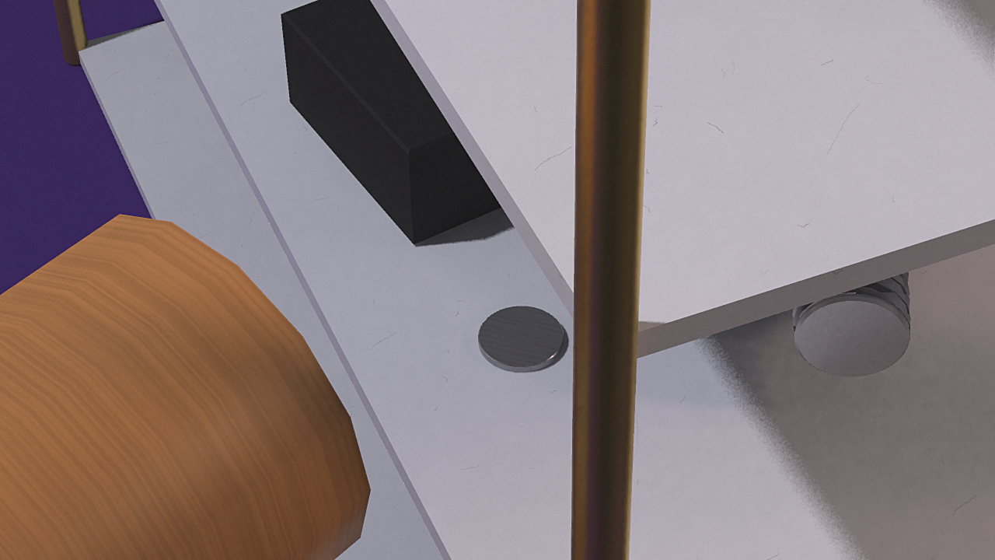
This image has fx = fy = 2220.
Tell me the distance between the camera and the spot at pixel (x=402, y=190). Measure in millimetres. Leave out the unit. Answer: 537
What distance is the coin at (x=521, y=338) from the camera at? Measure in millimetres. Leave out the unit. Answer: 519
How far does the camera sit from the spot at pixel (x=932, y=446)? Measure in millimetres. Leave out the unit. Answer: 495
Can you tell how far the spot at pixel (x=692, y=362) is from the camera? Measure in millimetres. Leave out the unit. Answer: 516
